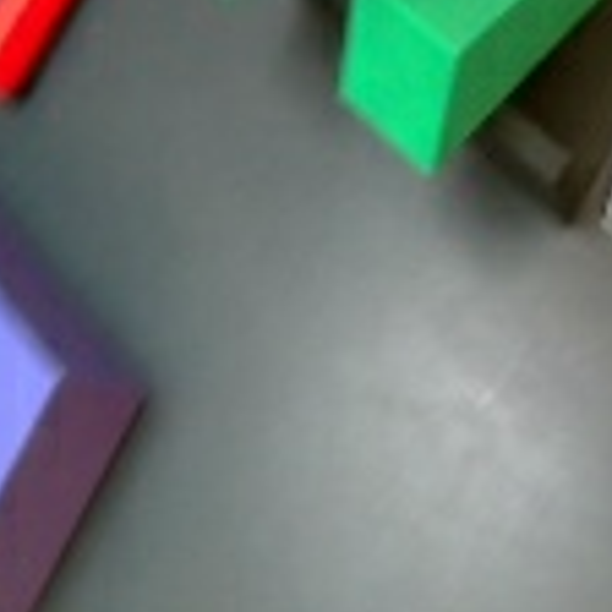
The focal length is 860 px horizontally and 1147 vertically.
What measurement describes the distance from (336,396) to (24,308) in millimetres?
102

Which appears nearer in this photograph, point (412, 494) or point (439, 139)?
point (439, 139)

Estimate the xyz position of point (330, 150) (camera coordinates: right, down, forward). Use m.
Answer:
(0.009, -0.041, 0.300)

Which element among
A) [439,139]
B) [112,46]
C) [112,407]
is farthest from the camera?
[112,46]

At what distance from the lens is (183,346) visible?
1.020ft

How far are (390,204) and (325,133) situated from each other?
32mm

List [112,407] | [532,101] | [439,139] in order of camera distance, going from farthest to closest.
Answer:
[112,407] > [532,101] > [439,139]

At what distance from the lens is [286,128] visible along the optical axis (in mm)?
307

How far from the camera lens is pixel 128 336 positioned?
319mm

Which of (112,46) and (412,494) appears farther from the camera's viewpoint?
(112,46)

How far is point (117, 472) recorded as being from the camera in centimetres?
31.4

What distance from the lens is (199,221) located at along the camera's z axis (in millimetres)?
315

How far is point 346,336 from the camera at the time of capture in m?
0.290

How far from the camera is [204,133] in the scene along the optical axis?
31.8 cm

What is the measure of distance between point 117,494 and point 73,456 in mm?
28

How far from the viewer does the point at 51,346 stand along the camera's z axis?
276 mm

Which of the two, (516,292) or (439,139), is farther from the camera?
(516,292)

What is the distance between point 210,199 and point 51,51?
0.288 feet

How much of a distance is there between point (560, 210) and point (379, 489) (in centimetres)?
8.8

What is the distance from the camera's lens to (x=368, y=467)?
28.3 centimetres

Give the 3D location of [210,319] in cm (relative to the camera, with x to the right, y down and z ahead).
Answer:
(-3.3, 0.3, 30.9)

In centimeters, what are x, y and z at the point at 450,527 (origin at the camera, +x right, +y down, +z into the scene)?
(4.6, 5.1, 27.2)

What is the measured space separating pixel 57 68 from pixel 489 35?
204 millimetres
